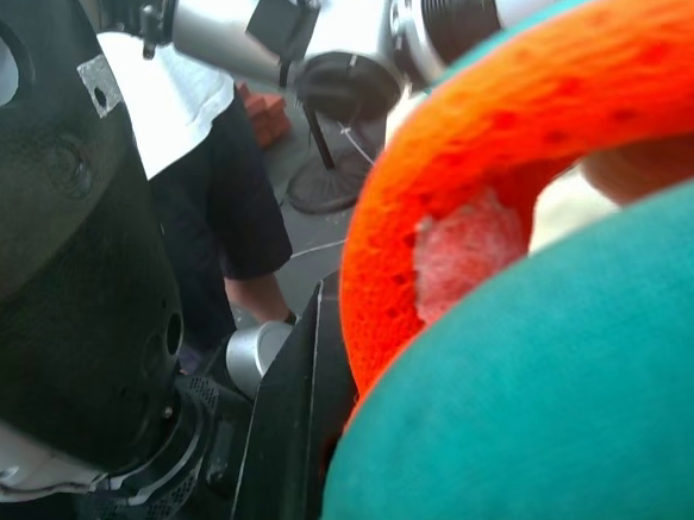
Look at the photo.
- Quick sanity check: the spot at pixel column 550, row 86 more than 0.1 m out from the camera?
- no
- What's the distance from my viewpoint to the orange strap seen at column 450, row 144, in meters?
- Around 0.05 m.
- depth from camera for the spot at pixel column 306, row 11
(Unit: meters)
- Its depth is about 0.27 m.
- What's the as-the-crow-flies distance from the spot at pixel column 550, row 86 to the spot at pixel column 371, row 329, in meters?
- Looks like 0.04 m.
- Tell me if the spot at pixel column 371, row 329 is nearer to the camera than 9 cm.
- yes
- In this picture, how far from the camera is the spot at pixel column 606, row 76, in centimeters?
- Approximately 5 cm.
